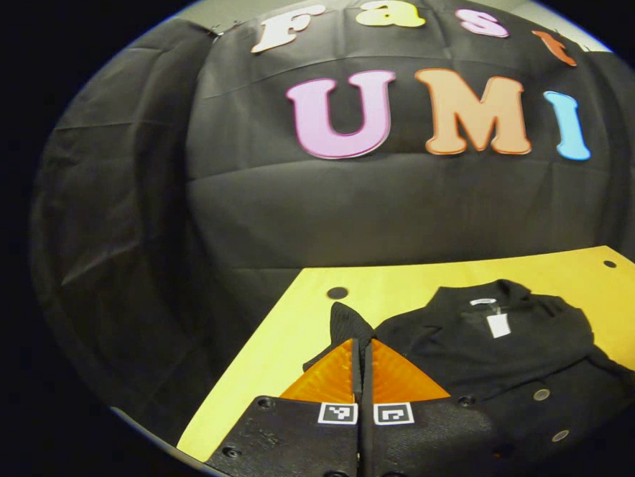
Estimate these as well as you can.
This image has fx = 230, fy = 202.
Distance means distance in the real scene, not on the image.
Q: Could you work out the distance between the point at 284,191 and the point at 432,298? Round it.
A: 48 cm
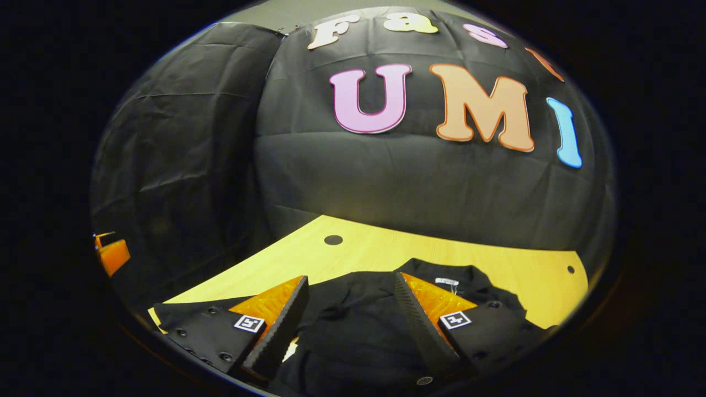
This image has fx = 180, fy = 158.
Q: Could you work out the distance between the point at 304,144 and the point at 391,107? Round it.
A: 38 cm
